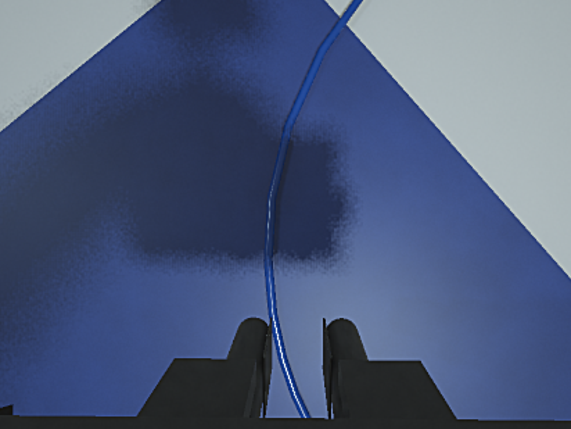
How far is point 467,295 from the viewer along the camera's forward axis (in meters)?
0.25

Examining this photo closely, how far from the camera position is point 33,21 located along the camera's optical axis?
26.2cm

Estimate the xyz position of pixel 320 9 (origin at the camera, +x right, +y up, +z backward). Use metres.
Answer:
(0.023, 0.129, -0.255)

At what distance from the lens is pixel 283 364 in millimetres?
251

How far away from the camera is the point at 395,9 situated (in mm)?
256

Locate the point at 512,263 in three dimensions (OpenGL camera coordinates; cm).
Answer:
(13.8, -2.9, -25.2)

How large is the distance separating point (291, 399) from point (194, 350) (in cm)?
6.4

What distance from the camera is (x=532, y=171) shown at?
254mm

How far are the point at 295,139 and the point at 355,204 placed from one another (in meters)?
0.05

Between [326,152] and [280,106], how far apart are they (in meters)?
0.04

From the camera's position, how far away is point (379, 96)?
0.25 metres

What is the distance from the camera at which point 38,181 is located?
0.854ft

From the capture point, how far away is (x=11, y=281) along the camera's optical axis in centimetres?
26.1

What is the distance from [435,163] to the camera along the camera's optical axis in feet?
0.83

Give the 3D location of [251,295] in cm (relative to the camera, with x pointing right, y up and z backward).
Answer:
(-2.0, -4.8, -25.7)
